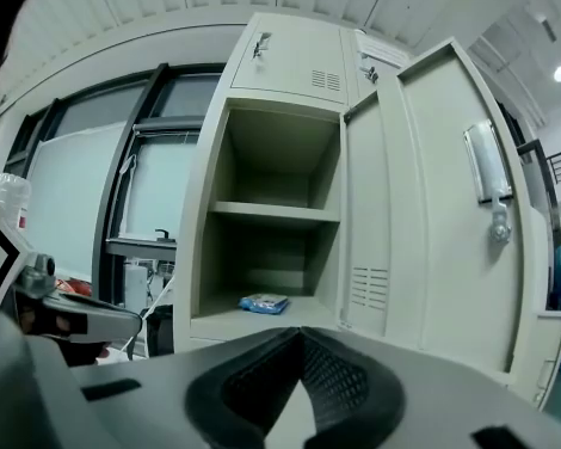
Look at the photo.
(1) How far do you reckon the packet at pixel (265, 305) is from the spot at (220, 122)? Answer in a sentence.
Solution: My estimate is 36.2 centimeters.
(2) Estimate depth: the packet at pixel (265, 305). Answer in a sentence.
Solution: It's about 32.4 centimeters away.
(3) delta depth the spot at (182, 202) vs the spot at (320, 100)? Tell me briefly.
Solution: 70.9 centimeters, approximately.
